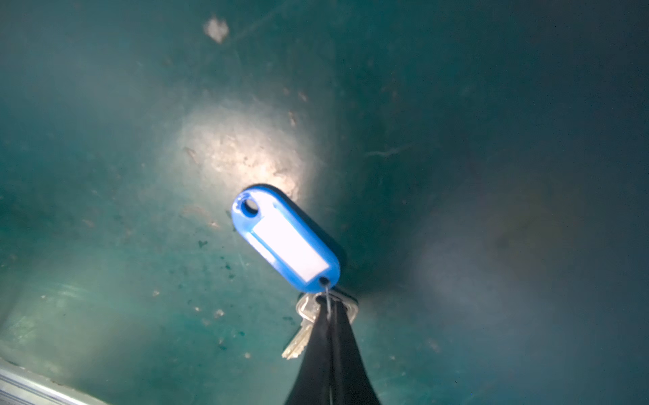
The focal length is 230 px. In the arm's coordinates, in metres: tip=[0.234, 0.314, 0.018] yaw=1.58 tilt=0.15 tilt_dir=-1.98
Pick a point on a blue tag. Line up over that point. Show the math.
Blue tag: at (286, 241)
Going straight down, the gripper lands at: (325, 303)
Error right in the image ≈ -0.014 m
Error up in the image ≈ 0.032 m
Image right, in the arm's axes = (cos(yaw), sin(yaw)) = (cos(1.58), sin(1.58)) = (-0.009, 1.000)
Image up, in the arm's axes = (-sin(yaw), cos(yaw)) = (-1.000, -0.009)
Move = error right * image right + error up * image up = -0.014 * (-0.009, 1.000) + 0.032 * (-1.000, -0.009) = (-0.032, -0.014) m
Target = tip + move = (0.234, 0.314) + (-0.032, -0.014) = (0.202, 0.300) m
Distance to move = sqrt((-0.032)^2 + (-0.014)^2) = 0.035 m
Lined up already (within 0.02 m)? 0.035 >= 0.02, so no
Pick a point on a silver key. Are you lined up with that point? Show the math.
Silver key: at (301, 331)
Going straight down, the gripper lands at: (325, 303)
Error right in the image ≈ -0.011 m
Error up in the image ≈ -0.019 m
Image right, in the arm's axes = (cos(yaw), sin(yaw)) = (cos(1.58), sin(1.58)) = (-0.009, 1.000)
Image up, in the arm's axes = (-sin(yaw), cos(yaw)) = (-1.000, -0.009)
Move = error right * image right + error up * image up = -0.011 * (-0.009, 1.000) + (-0.019) * (-1.000, -0.009) = (0.019, -0.011) m
Target = tip + move = (0.234, 0.314) + (0.019, -0.011) = (0.253, 0.303) m
Distance to move = sqrt(0.019^2 + (-0.011)^2) = 0.022 m
Lined up (within 0.02 m)? 0.022 >= 0.02, so no
